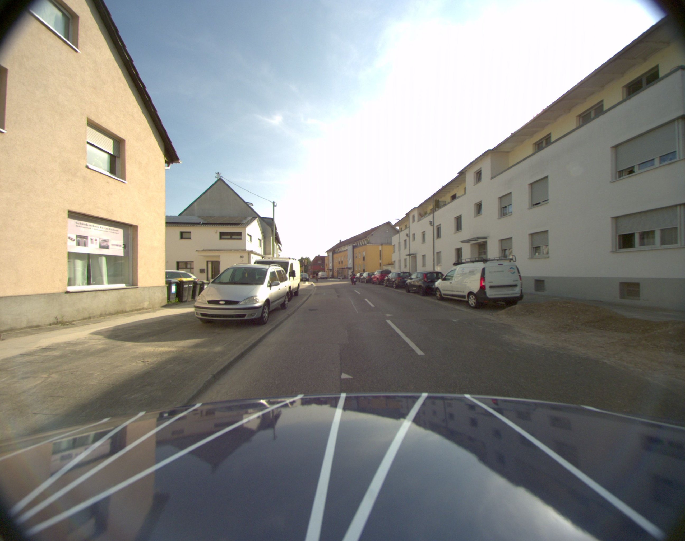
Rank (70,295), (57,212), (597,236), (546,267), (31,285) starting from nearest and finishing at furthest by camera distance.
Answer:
(31,285) < (57,212) < (70,295) < (597,236) < (546,267)

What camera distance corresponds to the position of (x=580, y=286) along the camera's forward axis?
34.5ft

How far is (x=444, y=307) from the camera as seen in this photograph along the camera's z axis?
1056cm

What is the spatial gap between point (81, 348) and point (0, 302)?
2085mm

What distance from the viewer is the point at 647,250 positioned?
8.40 m

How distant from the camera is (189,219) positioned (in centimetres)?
2291

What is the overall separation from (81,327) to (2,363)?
9.33 ft

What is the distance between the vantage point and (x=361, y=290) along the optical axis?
19180 mm

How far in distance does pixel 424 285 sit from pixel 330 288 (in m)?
11.8

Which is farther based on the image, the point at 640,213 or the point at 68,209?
the point at 640,213

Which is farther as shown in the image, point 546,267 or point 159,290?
point 546,267

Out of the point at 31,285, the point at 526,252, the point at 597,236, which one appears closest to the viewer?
the point at 31,285

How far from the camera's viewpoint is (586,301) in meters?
10.3

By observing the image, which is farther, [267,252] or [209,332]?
[267,252]

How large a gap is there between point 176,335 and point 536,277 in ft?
52.2

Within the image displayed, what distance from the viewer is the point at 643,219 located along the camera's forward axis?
27.9 feet

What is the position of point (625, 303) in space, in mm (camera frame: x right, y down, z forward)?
(10458, 1139, 8933)

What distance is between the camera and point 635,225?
868 cm

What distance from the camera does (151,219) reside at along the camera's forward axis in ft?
29.2

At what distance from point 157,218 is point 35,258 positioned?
405 cm

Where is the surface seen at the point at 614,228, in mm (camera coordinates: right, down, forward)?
(10499, -1719, 9322)

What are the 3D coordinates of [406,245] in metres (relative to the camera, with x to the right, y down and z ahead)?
(9.14, -4.09, 35.36)

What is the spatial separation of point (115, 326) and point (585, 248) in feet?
56.4
